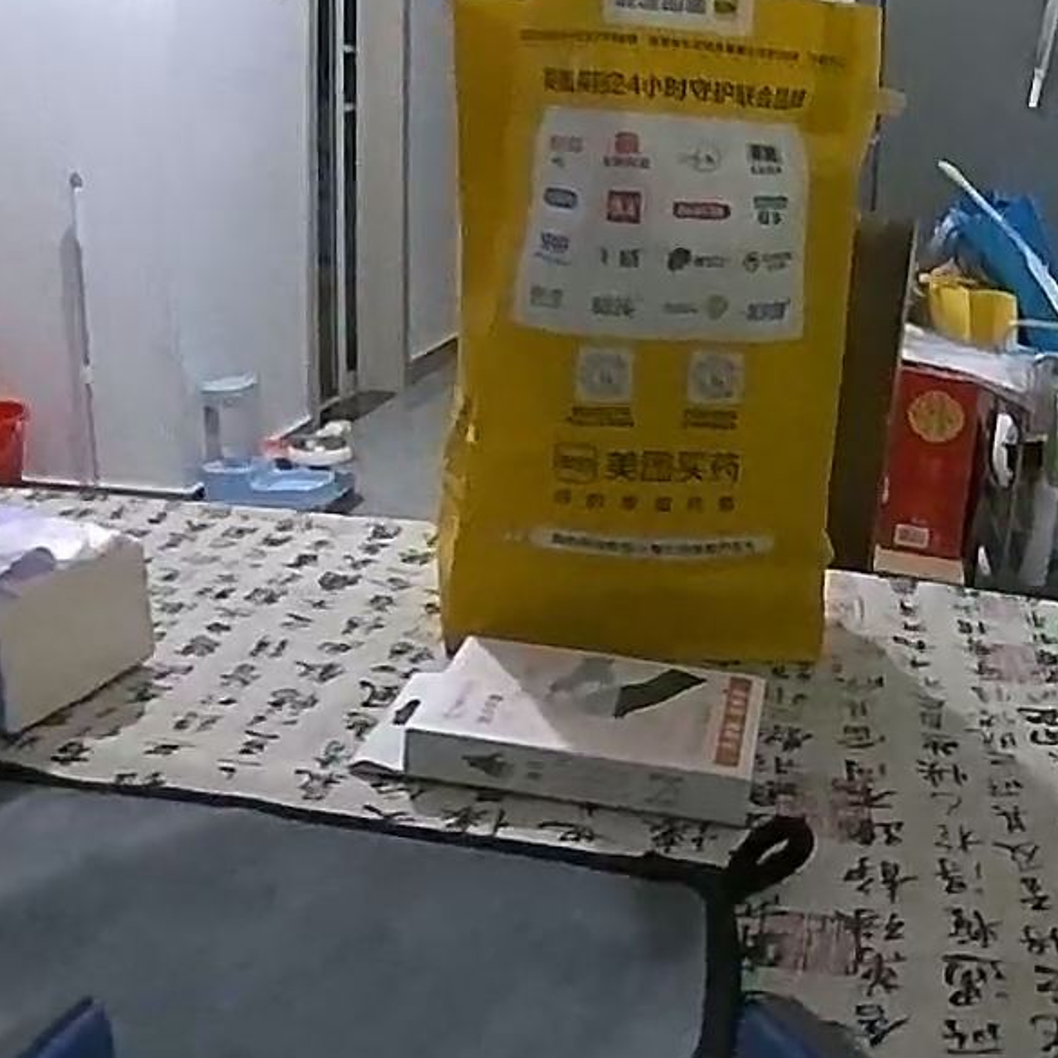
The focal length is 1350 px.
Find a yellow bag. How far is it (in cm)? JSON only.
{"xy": [662, 147], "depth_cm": 48.4}
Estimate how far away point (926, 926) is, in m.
0.424
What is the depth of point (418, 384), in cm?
441.7
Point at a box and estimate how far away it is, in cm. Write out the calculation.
Pixel: (512, 717)
Edges: (414, 704), (754, 751)
Span in pixels = √((754 − 414)² + (751 − 704)²) = 343 px
True span ≈ 13.1 cm
Depth = focal length × true span ÷ span in pixels = 1350 × 13.1 ÷ 343 = 51.6 cm
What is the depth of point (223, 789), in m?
0.505
